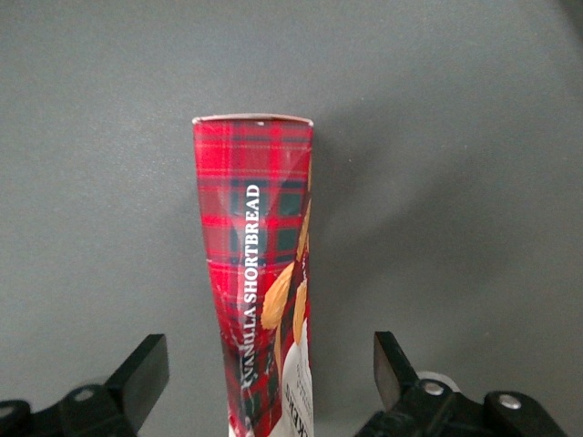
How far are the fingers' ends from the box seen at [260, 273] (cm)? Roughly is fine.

The fingertips are 6 cm from the box.

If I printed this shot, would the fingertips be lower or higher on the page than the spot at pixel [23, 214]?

In the shot, the fingertips appear lower than the spot at pixel [23, 214].

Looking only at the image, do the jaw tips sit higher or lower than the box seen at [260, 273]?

In the image, the jaw tips appear lower than the box seen at [260, 273].

